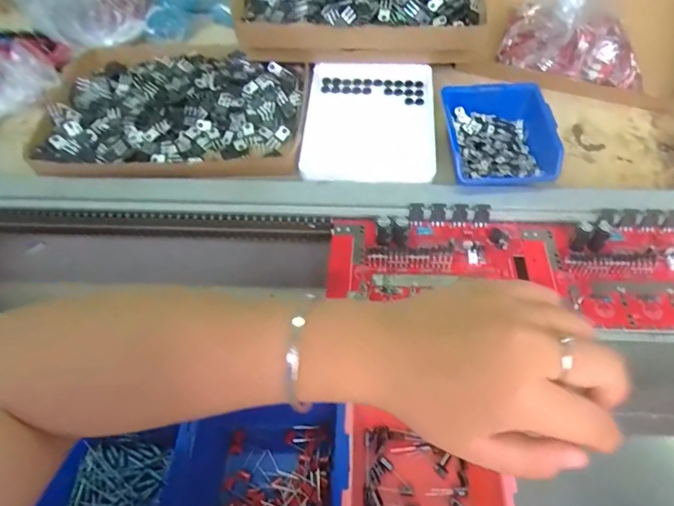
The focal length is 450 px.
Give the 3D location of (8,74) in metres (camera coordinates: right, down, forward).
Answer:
(-0.431, -0.235, 0.625)

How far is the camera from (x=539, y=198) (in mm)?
477

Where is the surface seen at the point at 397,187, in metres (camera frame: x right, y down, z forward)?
(0.070, -0.074, 0.506)

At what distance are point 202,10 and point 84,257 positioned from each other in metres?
0.415

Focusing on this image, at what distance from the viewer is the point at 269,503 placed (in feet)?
1.186

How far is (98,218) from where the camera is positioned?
20.74 inches

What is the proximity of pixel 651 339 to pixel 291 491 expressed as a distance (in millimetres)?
335

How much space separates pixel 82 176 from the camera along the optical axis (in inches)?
21.34

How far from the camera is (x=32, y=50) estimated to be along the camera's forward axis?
2.118 feet

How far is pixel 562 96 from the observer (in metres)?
0.594

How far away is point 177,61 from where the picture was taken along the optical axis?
24.63 inches

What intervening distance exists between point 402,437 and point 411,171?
336 mm

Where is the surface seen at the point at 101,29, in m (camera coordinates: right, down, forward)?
(-0.336, -0.320, 0.670)

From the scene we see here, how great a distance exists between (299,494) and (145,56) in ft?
2.008

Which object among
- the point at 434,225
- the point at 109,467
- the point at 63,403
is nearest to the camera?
the point at 63,403

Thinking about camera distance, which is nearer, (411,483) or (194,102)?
(411,483)

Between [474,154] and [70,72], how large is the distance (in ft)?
1.920

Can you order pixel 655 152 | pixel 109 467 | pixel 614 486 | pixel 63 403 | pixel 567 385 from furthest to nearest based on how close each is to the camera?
pixel 655 152 → pixel 109 467 → pixel 614 486 → pixel 63 403 → pixel 567 385

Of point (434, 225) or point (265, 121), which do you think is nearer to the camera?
point (434, 225)

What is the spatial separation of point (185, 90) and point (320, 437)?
0.446 meters

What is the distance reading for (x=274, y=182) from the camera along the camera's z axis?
521mm

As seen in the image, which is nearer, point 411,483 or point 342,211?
point 411,483

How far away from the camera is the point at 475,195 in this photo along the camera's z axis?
0.480 metres
